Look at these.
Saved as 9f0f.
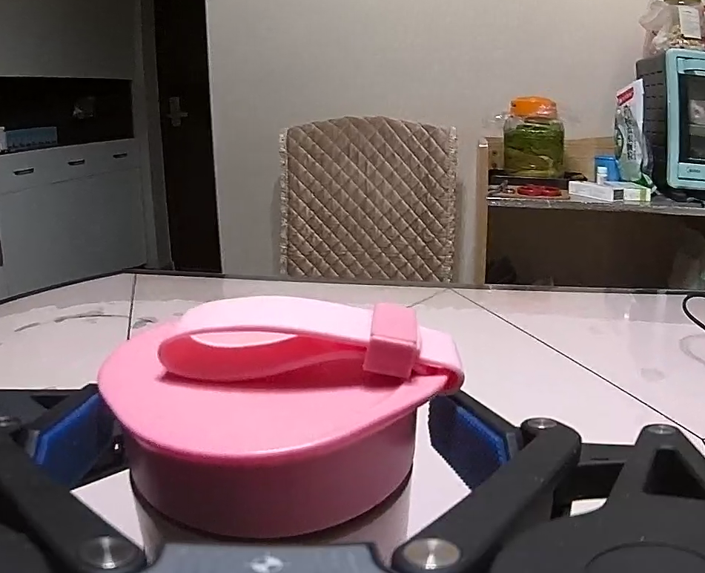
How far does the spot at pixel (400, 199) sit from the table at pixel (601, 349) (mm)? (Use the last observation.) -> 836 millimeters
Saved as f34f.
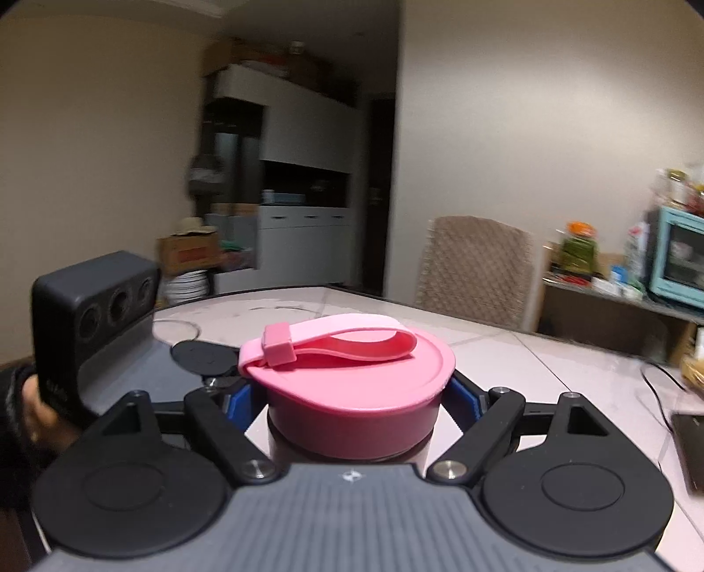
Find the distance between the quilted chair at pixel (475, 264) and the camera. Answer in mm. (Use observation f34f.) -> 1188 millimeters
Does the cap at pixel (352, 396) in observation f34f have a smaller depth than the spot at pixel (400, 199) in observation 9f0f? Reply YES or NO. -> YES
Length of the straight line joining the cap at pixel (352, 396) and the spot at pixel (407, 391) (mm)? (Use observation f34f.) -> 21 millimeters
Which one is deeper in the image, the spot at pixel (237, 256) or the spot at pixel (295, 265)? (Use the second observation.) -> the spot at pixel (295, 265)
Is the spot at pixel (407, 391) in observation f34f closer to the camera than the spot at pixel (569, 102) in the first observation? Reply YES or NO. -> YES
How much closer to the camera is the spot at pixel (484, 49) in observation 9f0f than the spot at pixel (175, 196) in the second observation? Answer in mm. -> 804 millimeters
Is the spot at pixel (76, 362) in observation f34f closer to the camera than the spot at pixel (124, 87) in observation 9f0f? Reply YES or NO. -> YES
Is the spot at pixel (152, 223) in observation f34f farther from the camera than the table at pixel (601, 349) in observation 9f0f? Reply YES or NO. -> YES
